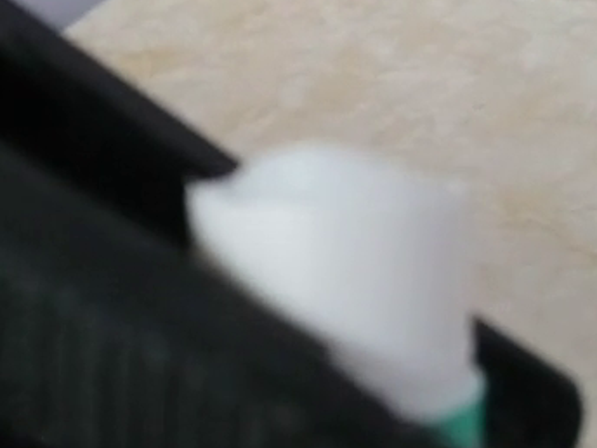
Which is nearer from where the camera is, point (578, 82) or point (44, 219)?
point (44, 219)

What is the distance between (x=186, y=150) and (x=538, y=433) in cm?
3.8

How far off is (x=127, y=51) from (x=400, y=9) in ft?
0.600

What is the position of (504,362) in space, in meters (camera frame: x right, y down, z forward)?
(0.016, 0.011, 0.067)

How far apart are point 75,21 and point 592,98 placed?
0.405 m

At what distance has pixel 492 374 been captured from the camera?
0.218ft

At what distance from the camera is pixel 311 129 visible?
48.9 cm

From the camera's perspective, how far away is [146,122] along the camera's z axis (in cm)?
7.7

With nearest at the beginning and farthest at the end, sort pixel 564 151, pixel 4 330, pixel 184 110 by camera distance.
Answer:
1. pixel 4 330
2. pixel 564 151
3. pixel 184 110

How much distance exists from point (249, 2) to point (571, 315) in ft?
1.035

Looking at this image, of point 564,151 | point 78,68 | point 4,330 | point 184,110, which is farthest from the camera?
point 184,110

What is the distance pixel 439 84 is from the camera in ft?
1.588

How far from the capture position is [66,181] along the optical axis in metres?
0.077

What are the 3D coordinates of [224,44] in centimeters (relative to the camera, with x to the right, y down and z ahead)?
(-4.7, -11.4, 55.9)

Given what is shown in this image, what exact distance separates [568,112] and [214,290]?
0.428m

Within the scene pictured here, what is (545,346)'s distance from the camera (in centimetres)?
36.9

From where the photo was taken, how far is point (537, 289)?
388mm

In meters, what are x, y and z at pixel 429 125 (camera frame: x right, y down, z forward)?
(0.069, -0.052, 0.467)

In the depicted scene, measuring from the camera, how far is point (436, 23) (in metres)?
0.517

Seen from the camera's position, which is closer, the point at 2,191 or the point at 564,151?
the point at 2,191

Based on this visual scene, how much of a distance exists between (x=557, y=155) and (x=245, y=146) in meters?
0.171

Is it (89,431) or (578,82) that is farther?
(578,82)

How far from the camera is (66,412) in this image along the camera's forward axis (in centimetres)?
4.3
